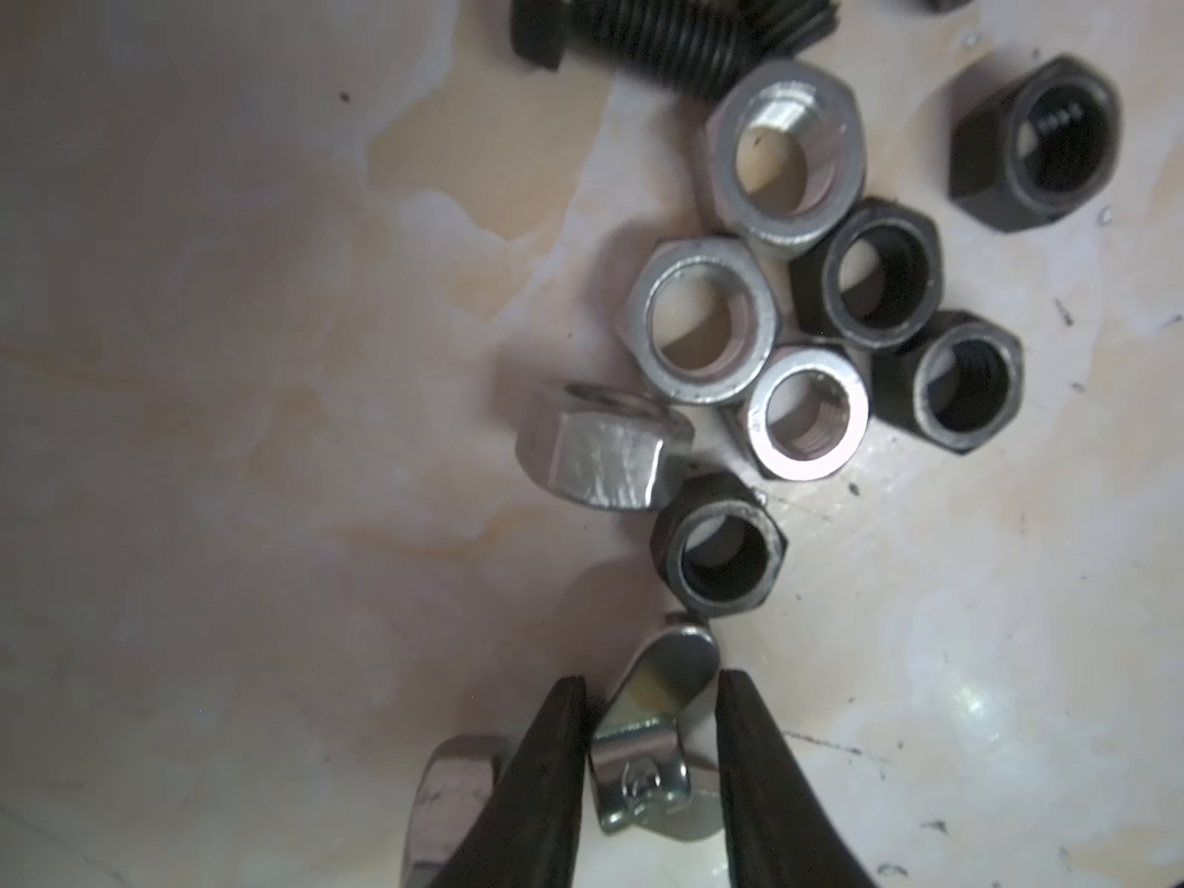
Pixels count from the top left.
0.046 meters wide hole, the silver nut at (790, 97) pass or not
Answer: yes
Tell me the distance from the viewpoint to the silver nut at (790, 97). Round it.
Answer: roughly 0.07 meters
